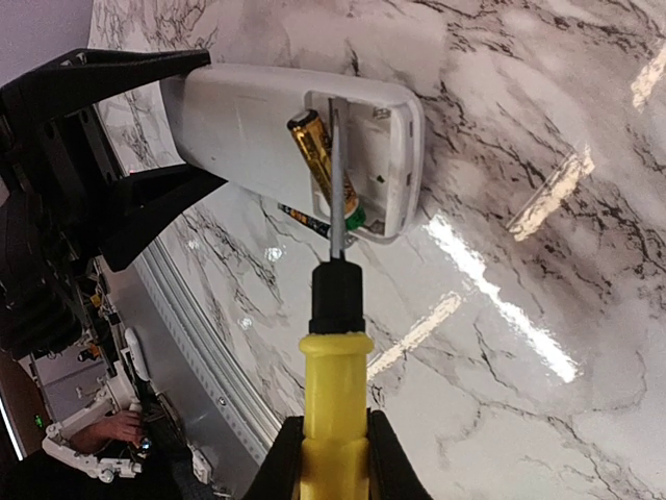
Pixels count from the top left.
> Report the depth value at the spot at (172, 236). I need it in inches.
12.2 inches
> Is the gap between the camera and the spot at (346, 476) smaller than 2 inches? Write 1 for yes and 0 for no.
0
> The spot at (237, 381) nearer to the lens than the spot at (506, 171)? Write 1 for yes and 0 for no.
0
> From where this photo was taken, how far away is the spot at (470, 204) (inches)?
4.4 inches
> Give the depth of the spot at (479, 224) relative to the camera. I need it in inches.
4.3 inches
